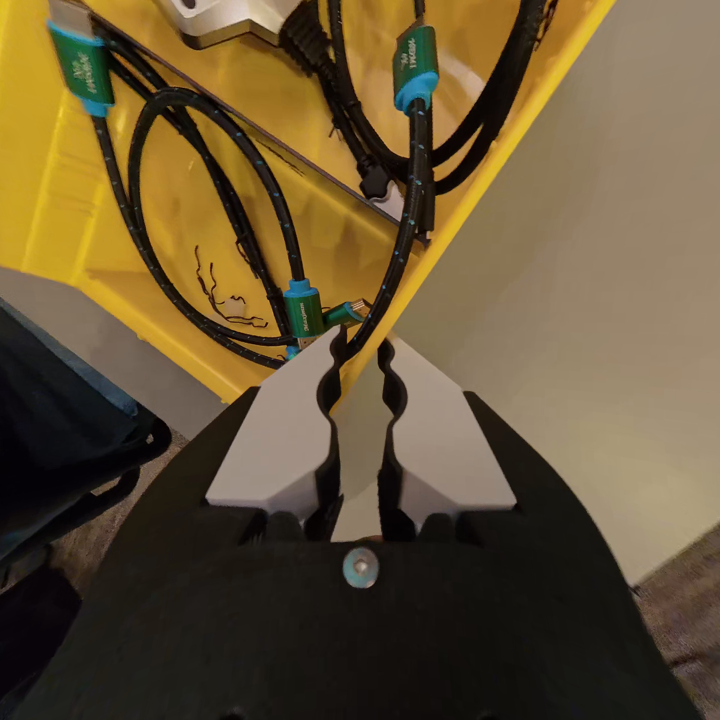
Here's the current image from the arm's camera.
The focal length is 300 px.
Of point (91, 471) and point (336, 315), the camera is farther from point (91, 471).
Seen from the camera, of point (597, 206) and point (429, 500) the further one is point (597, 206).
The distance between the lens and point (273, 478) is 6.8 cm.
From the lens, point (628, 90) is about 16.3 cm away.
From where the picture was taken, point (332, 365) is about 10.5 cm away.
